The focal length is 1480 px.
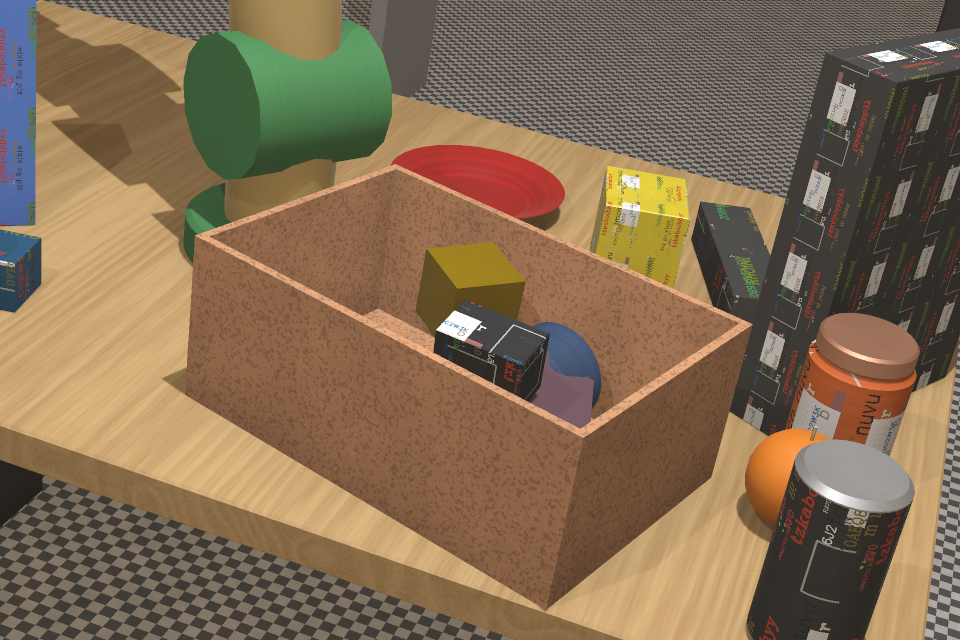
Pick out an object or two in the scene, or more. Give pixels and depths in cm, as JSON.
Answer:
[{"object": "box", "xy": [494, 348], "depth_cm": 89.9}, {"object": "can", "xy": [831, 544], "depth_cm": 79.6}]

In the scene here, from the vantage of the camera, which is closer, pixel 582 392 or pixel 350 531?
pixel 350 531

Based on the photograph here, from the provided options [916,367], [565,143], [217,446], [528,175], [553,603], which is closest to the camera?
[553,603]

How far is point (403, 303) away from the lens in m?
1.12

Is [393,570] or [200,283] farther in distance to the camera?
[200,283]

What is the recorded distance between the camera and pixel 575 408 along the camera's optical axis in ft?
3.16

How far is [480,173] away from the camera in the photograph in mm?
1389

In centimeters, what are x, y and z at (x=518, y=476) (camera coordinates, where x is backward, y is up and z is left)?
(-83.8, -8.9, -2.2)

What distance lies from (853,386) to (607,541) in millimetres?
197

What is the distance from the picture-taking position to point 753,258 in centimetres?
123.4

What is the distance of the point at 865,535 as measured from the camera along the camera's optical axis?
2.593 ft

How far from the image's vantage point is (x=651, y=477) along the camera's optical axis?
911 millimetres

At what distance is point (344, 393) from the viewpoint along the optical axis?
90.3cm

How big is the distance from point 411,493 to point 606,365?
195mm

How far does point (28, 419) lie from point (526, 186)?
57.1 cm

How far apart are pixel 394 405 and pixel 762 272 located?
44.5 cm

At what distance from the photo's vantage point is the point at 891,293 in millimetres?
1050

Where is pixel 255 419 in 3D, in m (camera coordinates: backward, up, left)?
(-0.962, -0.065, 0.146)
